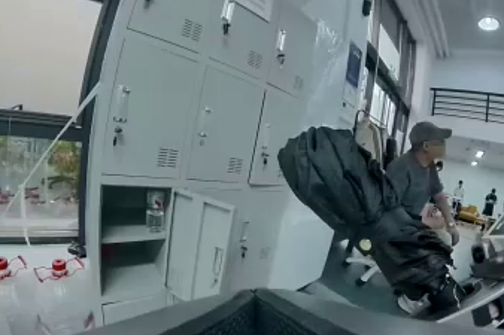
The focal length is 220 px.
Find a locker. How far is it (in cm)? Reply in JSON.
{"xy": [230, 104], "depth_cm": 87.9}
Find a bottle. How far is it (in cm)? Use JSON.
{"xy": [63, 316], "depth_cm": 76.3}
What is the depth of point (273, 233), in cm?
123.8
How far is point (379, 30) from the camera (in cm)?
325.2
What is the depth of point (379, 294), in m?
1.431
